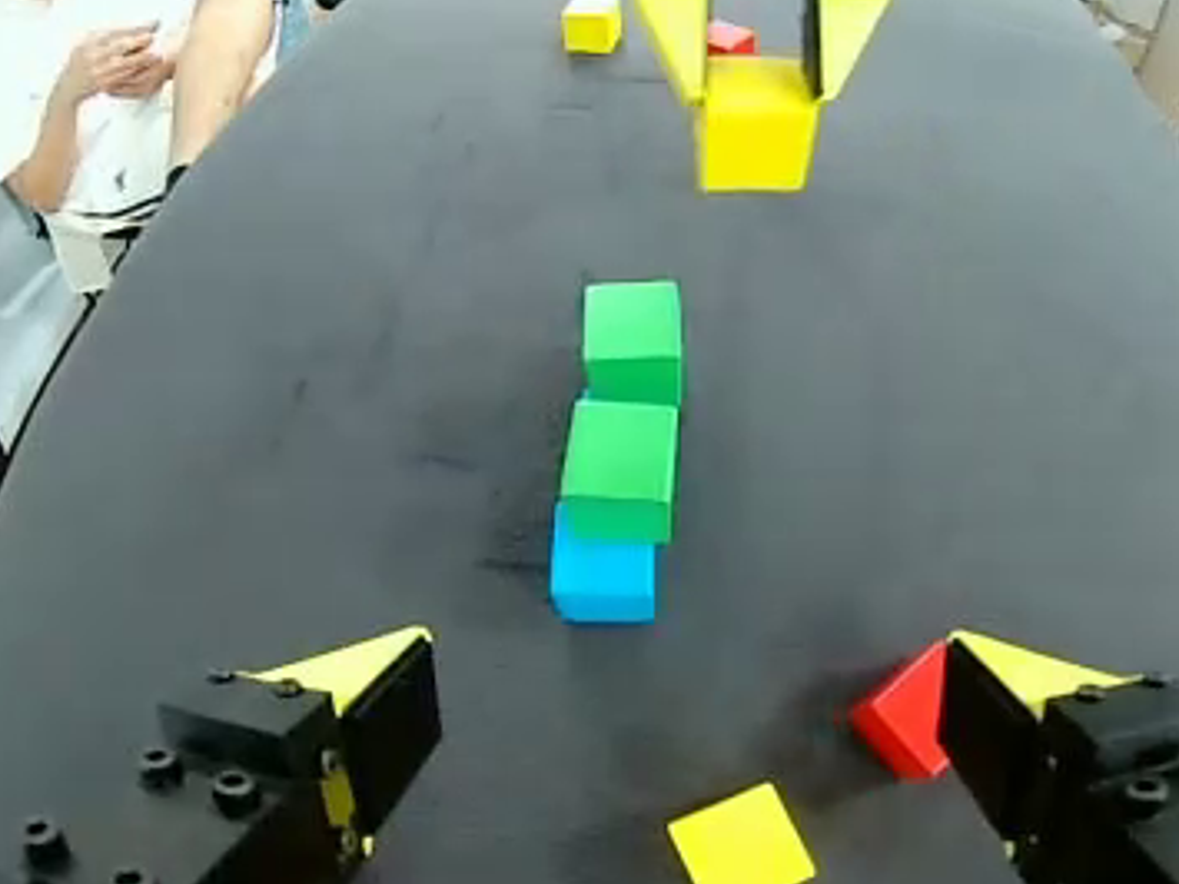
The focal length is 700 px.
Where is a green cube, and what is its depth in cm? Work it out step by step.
Position in the image: (622, 446)
Opposite edges: (614, 541), (624, 402)
Apparent span = √((624 - 614)² + (541 - 402)²) = 139 px
Actual span ≈ 4.0 cm
Depth = focal length × actual span / apparent span = 700 × 4.0 / 139 = 20.1 cm
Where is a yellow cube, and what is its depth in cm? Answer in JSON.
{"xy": [738, 845], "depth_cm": 15.9}
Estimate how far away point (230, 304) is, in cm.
30.0
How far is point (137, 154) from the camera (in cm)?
85.5
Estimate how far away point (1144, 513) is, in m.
0.244
